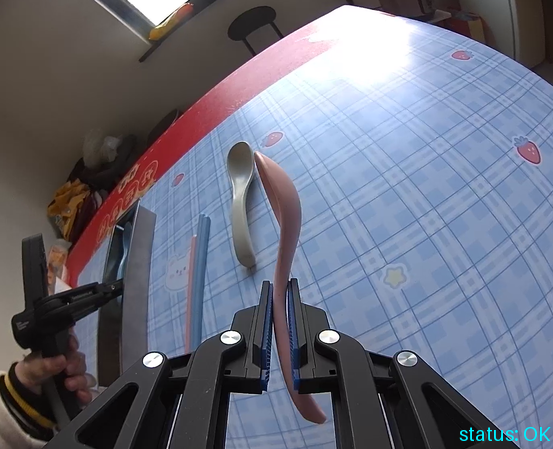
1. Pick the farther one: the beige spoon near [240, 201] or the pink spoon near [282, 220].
The beige spoon
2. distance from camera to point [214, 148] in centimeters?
35.5 cm
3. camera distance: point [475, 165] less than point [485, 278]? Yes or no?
No
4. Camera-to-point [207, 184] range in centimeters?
31.8 cm
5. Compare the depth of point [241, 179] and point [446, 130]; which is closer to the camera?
Point [446, 130]
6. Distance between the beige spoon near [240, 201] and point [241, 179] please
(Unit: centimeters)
3.8 cm
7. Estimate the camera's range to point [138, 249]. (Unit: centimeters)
30.7 cm
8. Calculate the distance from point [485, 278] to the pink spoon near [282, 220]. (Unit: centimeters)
13.3 cm
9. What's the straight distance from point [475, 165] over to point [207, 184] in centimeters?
30.1 cm
